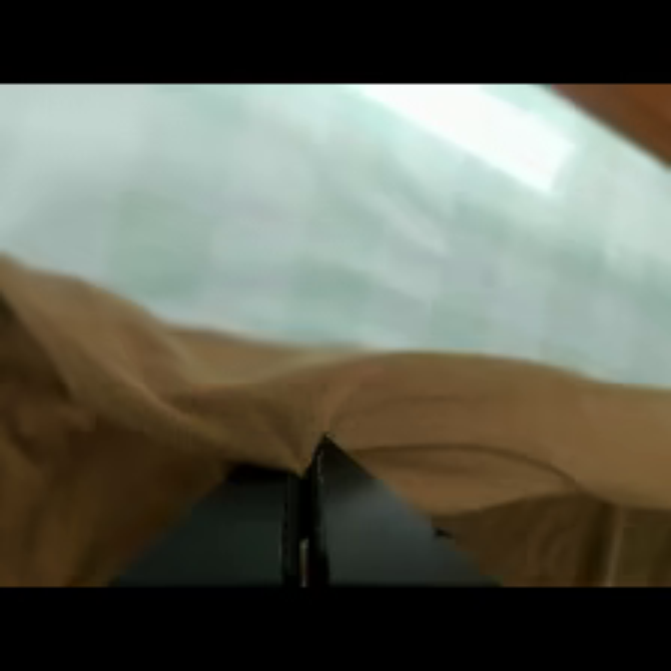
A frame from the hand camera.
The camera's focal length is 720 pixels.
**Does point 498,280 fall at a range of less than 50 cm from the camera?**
yes

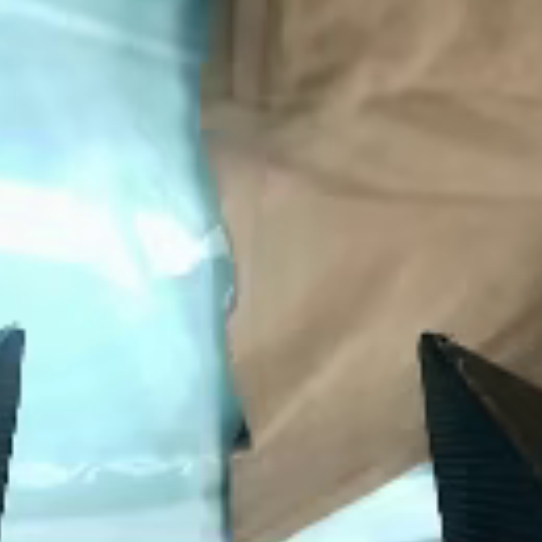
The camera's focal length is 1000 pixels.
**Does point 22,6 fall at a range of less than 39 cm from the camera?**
yes

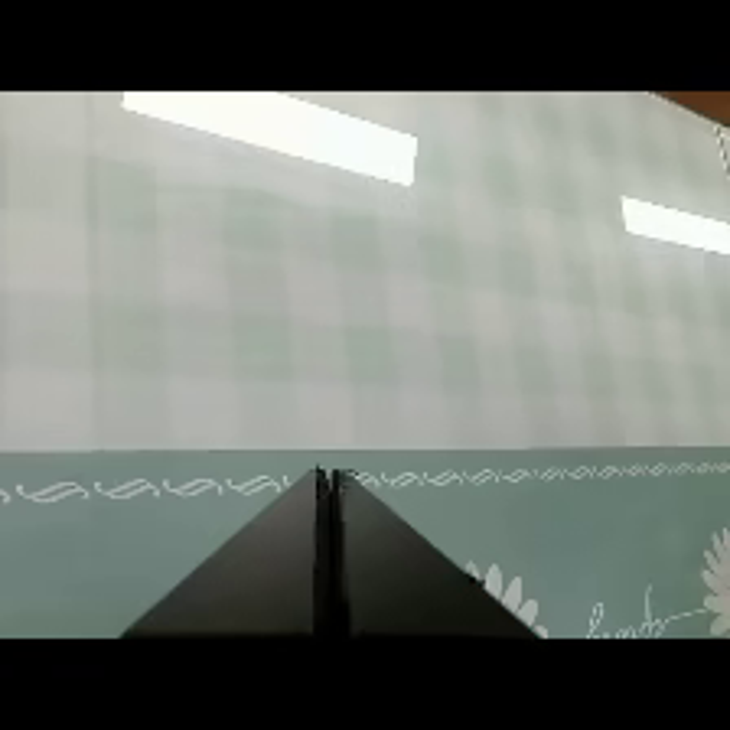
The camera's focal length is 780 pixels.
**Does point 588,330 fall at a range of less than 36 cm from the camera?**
no

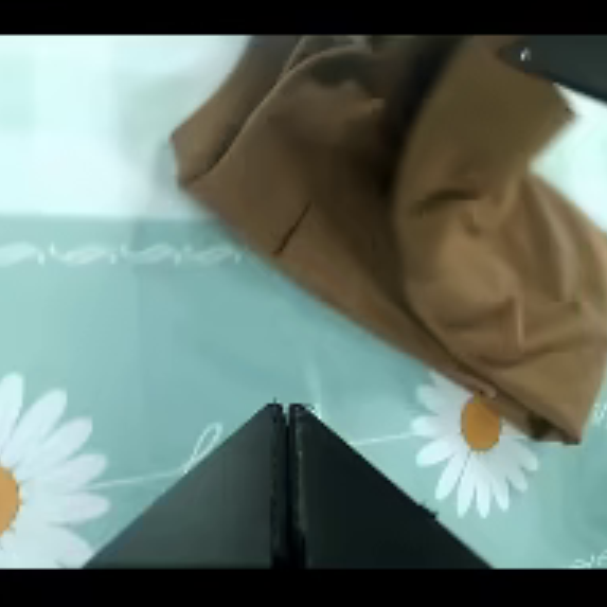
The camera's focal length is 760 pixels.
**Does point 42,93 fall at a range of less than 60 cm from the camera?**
yes

